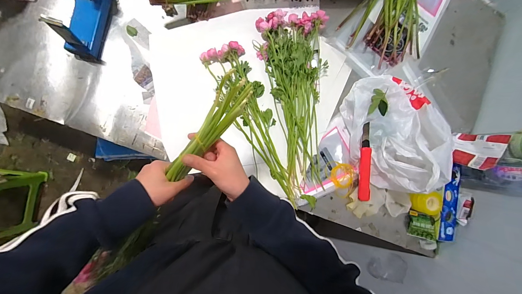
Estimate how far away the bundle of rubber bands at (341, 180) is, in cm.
62.9
